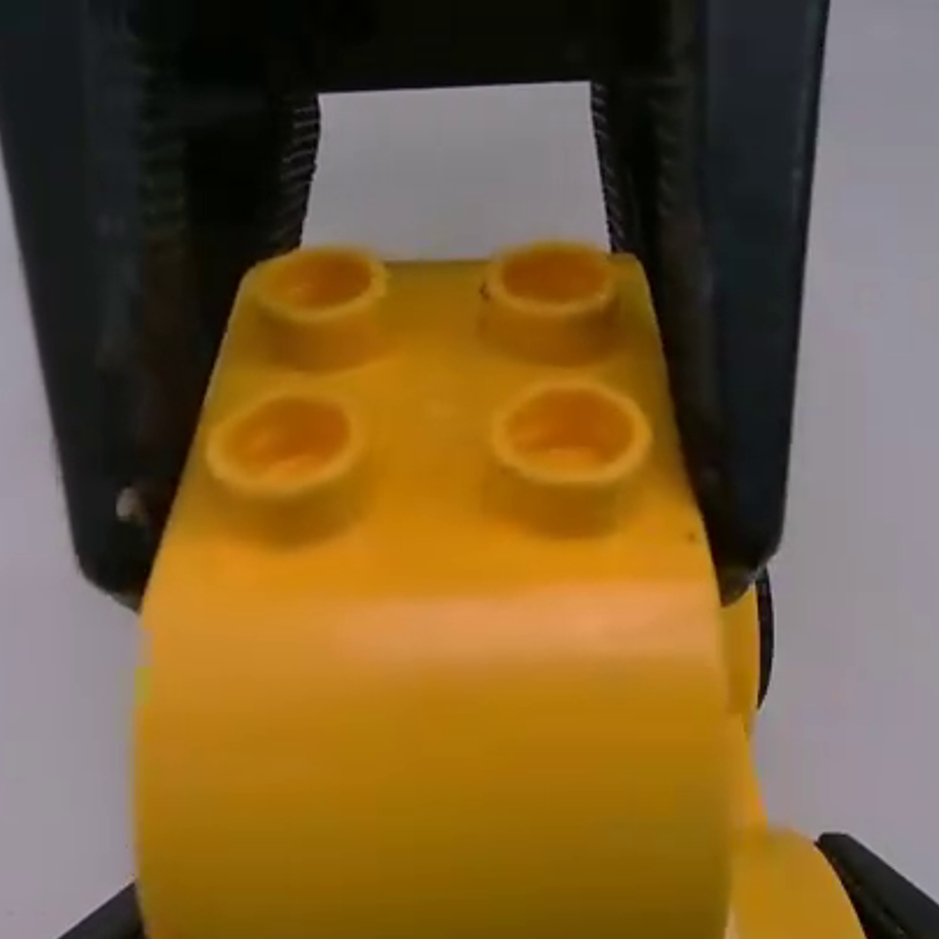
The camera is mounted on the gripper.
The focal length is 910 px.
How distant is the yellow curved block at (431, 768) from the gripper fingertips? 5 cm
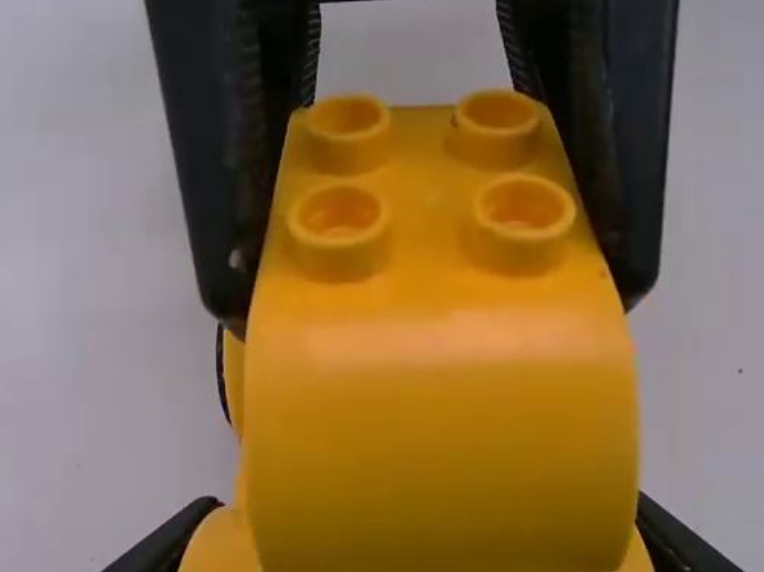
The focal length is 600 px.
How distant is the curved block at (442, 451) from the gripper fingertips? 5 cm
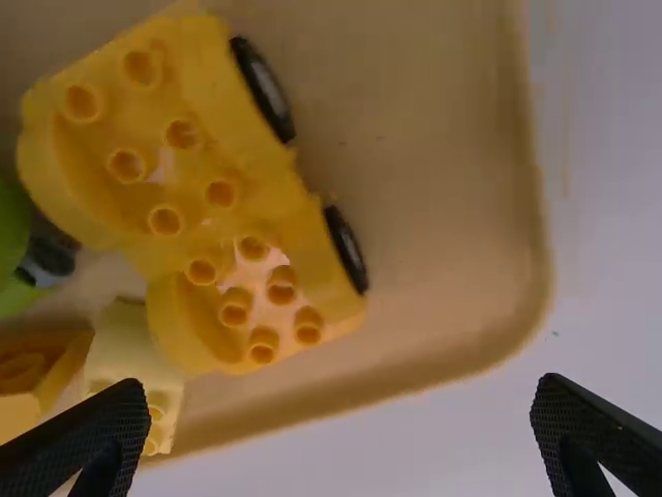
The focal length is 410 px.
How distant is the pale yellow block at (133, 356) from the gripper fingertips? 8 cm
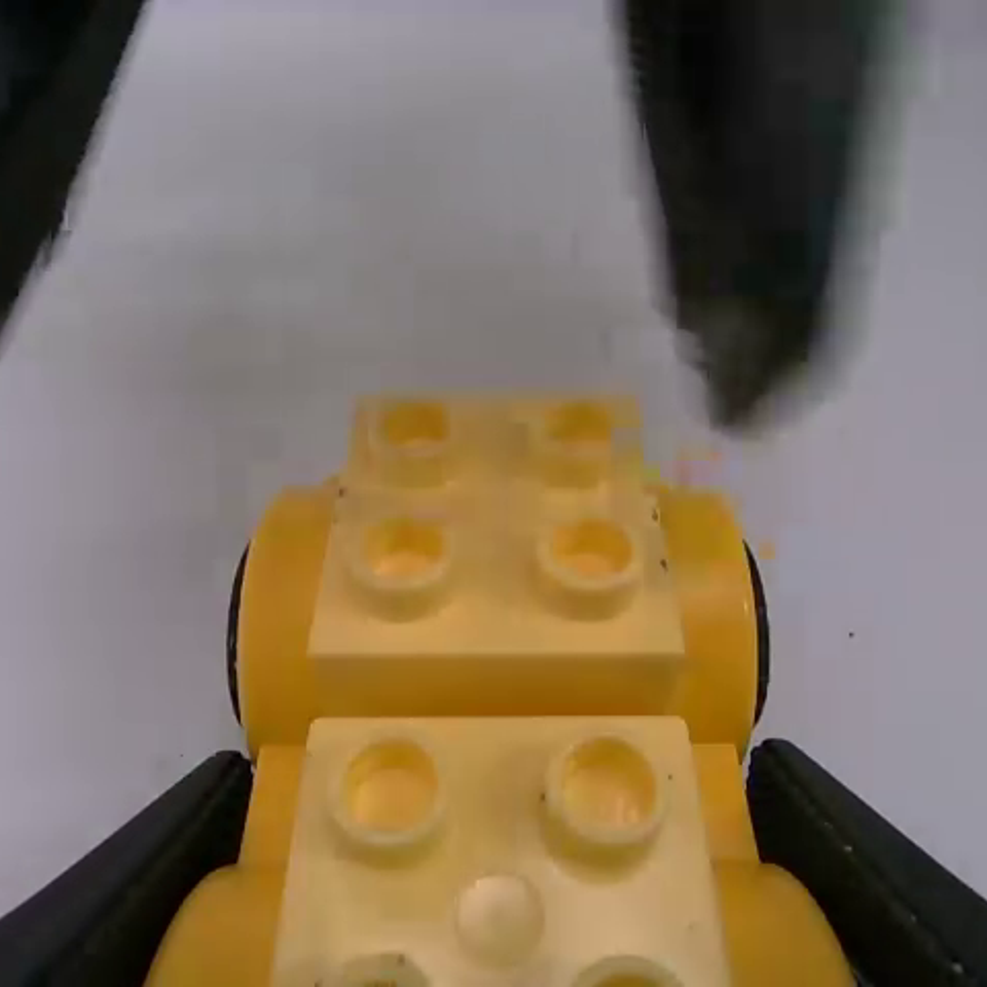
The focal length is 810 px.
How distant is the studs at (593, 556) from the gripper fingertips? 3 cm
